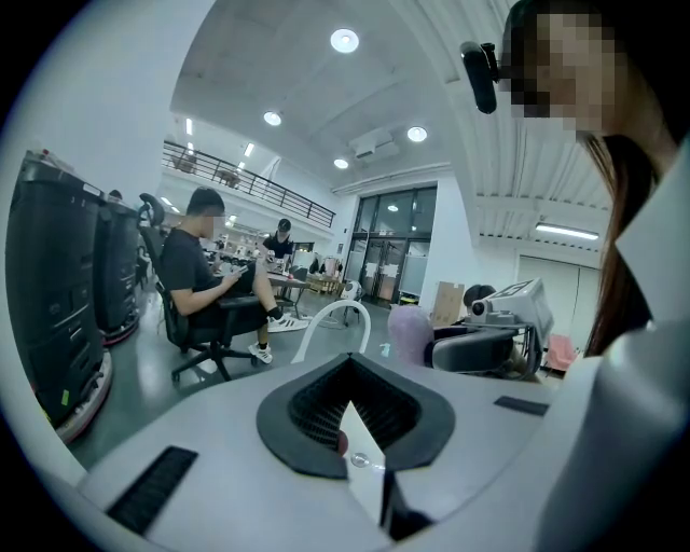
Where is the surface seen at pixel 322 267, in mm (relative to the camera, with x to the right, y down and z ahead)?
(-912, -240, 6200)

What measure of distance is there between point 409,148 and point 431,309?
512.4cm

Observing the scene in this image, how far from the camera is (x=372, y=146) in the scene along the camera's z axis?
4.153m

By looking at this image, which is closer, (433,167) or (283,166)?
(433,167)

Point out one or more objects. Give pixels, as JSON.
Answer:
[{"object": "soap", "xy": [408, 334]}]

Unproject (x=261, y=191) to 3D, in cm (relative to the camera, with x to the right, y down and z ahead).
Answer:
(-306.4, -298.4, 511.9)

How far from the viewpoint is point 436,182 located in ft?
15.003

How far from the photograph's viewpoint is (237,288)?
3.238ft

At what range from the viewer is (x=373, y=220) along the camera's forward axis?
618.5 centimetres

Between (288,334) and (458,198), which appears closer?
(288,334)

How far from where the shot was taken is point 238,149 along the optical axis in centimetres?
450.3

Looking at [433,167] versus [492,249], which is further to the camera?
[433,167]

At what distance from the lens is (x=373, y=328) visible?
10.205 ft

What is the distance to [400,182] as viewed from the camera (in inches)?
203.93

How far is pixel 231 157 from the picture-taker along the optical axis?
14.704 ft

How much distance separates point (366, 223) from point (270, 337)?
5698 mm

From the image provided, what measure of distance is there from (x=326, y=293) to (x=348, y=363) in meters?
5.667

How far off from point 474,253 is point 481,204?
2.028 meters
